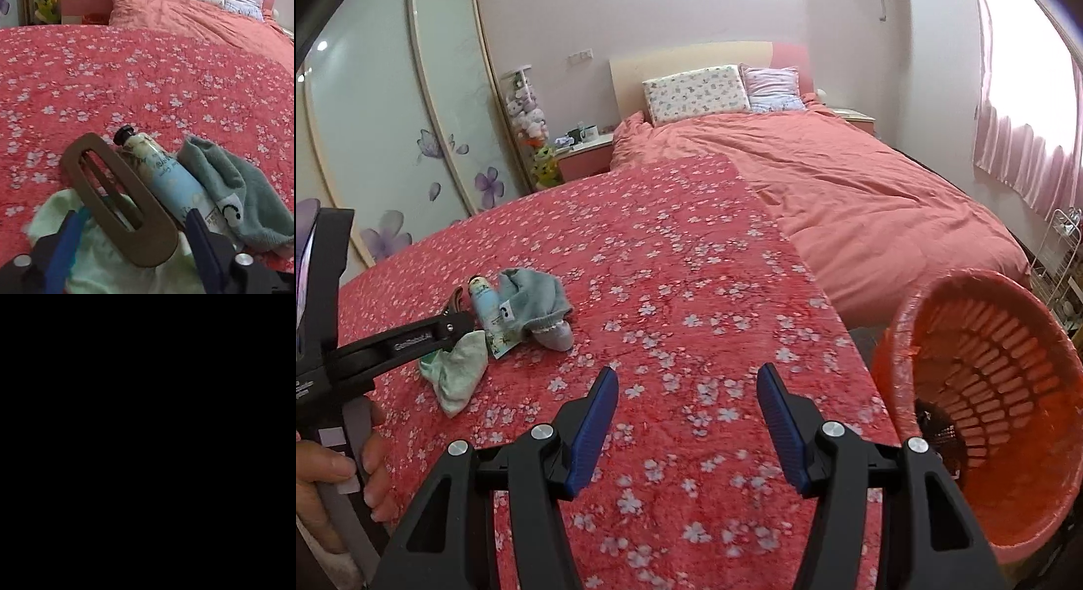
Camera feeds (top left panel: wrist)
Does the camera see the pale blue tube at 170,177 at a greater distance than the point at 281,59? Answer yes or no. No
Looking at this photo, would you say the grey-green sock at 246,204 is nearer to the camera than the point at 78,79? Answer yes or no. Yes
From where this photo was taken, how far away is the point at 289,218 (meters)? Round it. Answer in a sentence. From the lens, the point at 289,218 is about 0.13 meters away.
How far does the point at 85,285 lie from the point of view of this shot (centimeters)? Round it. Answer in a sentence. The point at 85,285 sits 10 centimeters from the camera.
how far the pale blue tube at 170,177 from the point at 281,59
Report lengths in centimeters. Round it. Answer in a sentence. As the crow flies, the pale blue tube at 170,177 to the point at 281,59 is 137 centimeters.
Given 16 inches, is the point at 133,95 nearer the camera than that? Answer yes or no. Yes
